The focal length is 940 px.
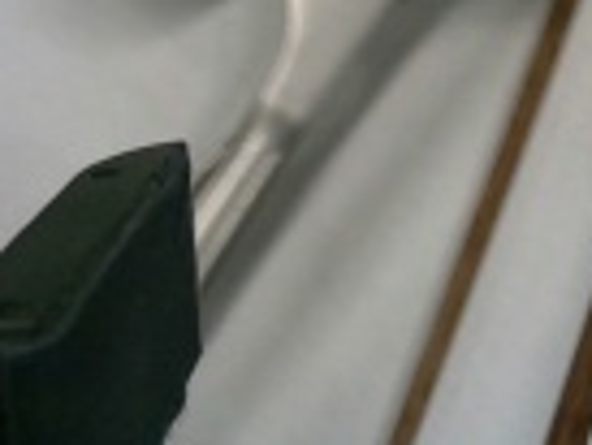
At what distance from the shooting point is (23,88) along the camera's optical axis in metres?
0.198

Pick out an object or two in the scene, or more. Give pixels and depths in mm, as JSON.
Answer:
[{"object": "knife handle", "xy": [343, 6], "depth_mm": 187}]

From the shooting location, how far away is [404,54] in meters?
0.213

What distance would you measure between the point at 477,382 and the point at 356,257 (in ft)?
0.115

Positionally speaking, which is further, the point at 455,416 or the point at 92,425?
the point at 455,416

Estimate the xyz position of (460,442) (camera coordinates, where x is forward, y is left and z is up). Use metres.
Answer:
(0.183, -0.032, -0.042)

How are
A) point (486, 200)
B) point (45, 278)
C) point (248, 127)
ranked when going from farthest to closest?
point (486, 200) → point (248, 127) → point (45, 278)

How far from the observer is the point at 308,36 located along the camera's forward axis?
0.185m

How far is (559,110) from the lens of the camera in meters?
0.214

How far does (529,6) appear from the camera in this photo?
22.3 cm

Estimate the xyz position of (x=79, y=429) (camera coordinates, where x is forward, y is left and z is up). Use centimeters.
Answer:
(7.5, 1.6, -1.5)

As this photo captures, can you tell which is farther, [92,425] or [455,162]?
[455,162]

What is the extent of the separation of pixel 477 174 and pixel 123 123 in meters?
0.076

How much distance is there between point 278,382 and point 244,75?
67mm

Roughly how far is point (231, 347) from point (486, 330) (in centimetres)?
5.1

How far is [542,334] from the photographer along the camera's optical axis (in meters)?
0.193

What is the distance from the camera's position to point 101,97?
0.199m

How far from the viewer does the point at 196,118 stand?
201mm
